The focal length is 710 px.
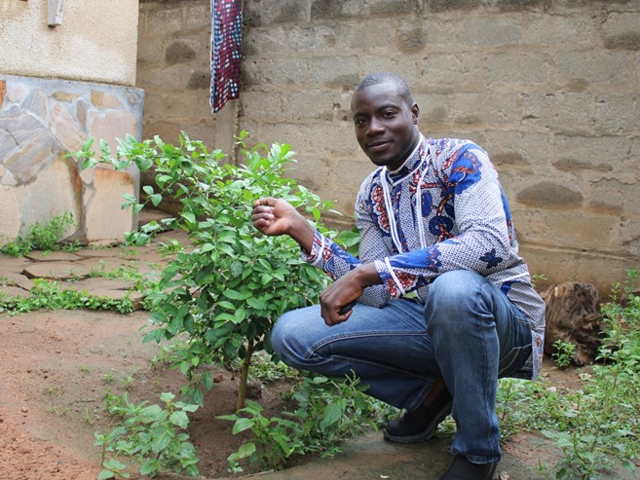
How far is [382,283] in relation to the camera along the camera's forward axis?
2231mm

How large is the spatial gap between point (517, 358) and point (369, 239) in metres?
0.66

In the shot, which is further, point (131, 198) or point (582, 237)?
point (582, 237)

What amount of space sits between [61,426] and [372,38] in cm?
401

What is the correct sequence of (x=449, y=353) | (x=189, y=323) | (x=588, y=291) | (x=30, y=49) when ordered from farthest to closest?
(x=30, y=49)
(x=588, y=291)
(x=189, y=323)
(x=449, y=353)

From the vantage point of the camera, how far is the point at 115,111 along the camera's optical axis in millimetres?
5482

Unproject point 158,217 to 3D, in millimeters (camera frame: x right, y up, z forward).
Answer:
(-1484, 206, 6496)

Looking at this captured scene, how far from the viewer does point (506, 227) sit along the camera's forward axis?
2.21 m

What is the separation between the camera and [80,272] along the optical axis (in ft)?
14.7

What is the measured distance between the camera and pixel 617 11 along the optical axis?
458 cm

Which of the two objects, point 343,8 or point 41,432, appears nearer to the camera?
point 41,432

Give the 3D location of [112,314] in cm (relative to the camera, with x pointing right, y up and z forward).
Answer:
(-113, -41, 385)

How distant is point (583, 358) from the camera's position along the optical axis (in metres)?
3.98

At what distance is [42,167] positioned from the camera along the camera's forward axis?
5044 mm

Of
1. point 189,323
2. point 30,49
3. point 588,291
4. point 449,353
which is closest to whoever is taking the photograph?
point 449,353

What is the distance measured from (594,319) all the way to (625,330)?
0.74ft

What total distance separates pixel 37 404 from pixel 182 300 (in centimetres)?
69

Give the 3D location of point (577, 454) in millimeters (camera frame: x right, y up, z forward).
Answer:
(822, -685, 2294)

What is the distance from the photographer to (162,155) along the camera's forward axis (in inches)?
97.1

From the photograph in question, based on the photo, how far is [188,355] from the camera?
253 cm

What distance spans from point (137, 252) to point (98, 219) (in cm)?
41

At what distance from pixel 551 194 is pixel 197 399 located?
128 inches
